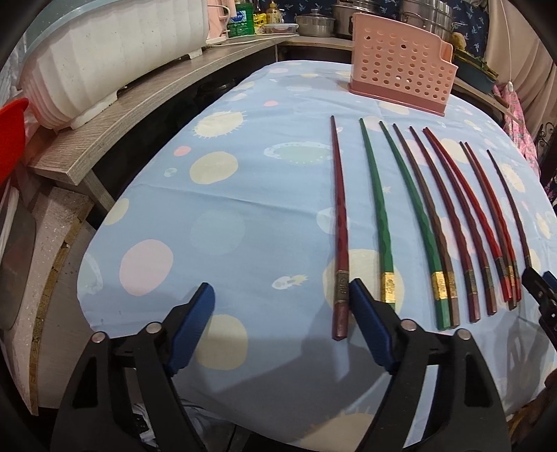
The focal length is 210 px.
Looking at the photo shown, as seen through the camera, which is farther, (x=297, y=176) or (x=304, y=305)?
(x=297, y=176)

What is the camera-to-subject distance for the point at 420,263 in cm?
12.3

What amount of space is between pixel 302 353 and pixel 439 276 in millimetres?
102

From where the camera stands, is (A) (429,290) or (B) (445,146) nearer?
(A) (429,290)

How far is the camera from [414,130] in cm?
21.4

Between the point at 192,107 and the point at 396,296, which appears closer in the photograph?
the point at 396,296

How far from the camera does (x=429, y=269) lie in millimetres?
119

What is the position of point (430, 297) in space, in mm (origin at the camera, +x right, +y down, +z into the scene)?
(99, 47, 108)

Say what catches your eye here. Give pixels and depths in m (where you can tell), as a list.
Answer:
- blue spotted tablecloth (243, 173): 0.181 m
- pink perforated holder (400, 66): 0.221 m
- white ribbed tub (104, 62)

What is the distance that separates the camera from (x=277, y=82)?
1.061ft

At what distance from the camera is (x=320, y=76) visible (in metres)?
0.342

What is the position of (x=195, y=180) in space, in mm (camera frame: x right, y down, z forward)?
(-76, -41, 181)

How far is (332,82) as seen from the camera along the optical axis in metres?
0.319

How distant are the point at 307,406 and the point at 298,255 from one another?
0.092 metres

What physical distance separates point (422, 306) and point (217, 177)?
18.9 cm

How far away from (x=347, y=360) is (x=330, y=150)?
0.177 m

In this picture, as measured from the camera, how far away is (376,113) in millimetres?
242

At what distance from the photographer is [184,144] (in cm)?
22.0
